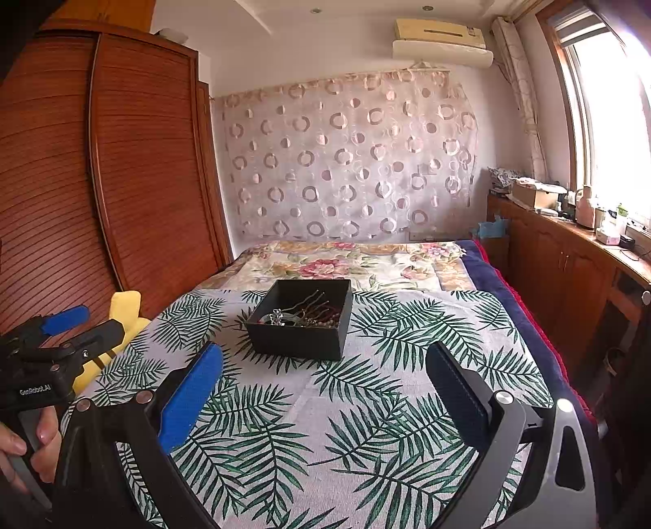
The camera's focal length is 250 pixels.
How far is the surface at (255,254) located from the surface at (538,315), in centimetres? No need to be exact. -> 182
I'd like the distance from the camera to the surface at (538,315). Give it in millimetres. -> 1126
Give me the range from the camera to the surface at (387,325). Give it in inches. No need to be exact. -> 15
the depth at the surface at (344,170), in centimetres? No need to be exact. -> 200
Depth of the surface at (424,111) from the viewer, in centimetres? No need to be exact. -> 163
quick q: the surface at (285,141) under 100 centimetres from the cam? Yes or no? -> no
